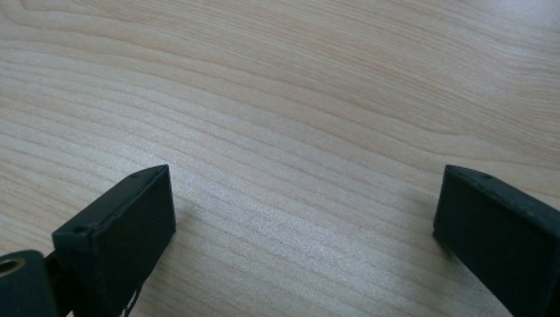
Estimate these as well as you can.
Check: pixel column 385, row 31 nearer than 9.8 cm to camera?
no
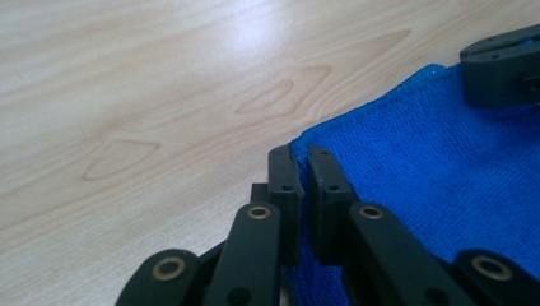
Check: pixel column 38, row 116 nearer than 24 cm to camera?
yes
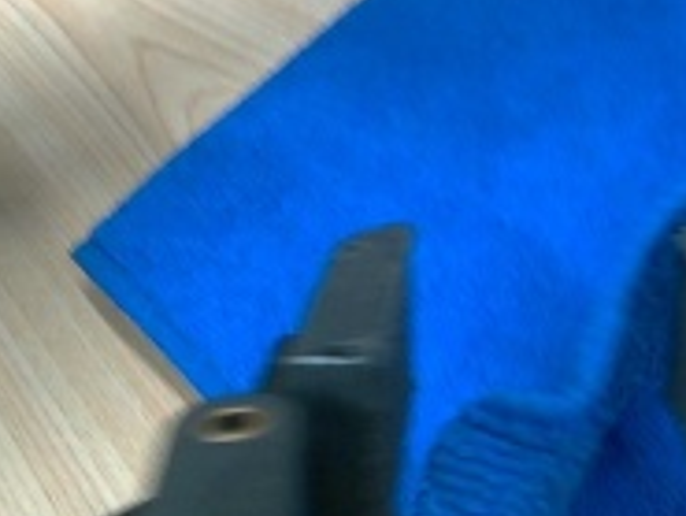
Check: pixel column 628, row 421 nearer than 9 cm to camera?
no
